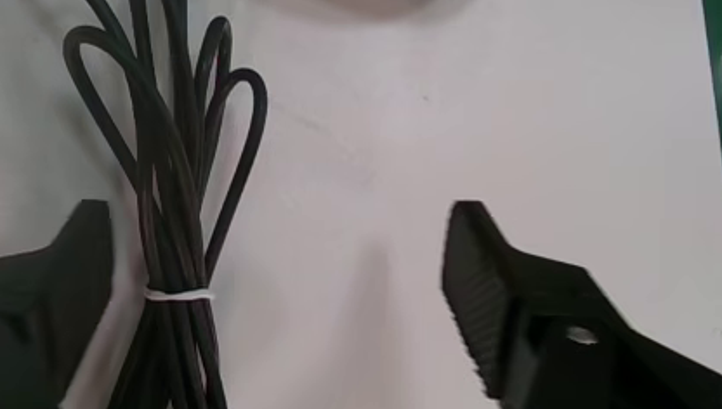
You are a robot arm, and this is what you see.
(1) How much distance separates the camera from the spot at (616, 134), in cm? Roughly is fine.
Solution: about 25 centimetres
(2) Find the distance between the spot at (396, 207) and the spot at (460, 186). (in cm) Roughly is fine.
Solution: about 2 centimetres
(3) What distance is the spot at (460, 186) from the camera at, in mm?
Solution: about 216 millimetres
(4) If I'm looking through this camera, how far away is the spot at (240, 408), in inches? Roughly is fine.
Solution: about 7 inches
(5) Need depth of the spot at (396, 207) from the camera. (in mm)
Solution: about 204 millimetres
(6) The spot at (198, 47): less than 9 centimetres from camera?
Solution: nope
